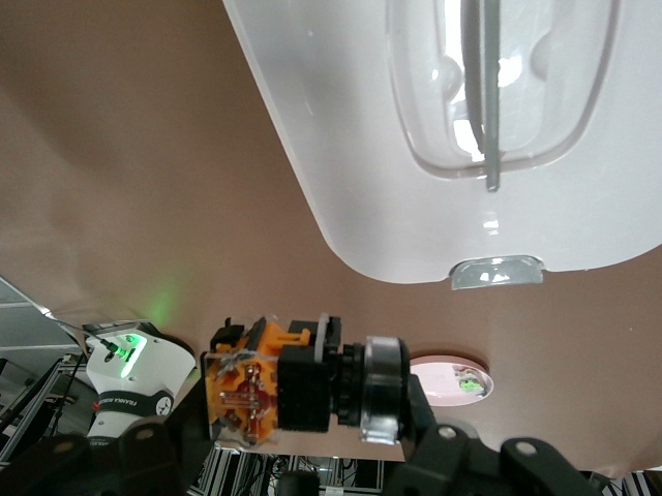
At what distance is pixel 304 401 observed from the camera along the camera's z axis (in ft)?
0.426

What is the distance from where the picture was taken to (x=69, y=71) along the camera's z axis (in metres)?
0.380

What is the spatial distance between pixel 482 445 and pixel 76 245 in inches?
24.85

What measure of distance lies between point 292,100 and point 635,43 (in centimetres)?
16.0

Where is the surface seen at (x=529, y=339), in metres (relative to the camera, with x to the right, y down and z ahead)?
(0.303, 0.135, 0.620)

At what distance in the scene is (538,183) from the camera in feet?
0.763

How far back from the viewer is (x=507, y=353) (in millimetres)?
657

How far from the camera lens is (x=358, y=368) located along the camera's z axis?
13.4 centimetres

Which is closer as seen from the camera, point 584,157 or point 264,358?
point 264,358

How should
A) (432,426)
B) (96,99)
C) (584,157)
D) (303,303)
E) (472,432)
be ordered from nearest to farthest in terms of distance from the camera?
(432,426), (584,157), (96,99), (303,303), (472,432)

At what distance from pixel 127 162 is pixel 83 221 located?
0.491ft

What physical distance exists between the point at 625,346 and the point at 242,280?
0.589 meters

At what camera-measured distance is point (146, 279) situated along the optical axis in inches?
24.47

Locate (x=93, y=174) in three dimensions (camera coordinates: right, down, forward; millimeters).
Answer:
(-285, -93, 471)

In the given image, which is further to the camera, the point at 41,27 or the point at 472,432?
the point at 472,432

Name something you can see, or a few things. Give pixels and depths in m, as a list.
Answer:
- small black-bodied orange switch [271,376]: 0.131 m

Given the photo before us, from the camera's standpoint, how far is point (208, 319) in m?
0.690

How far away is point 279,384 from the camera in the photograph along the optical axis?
0.422 ft
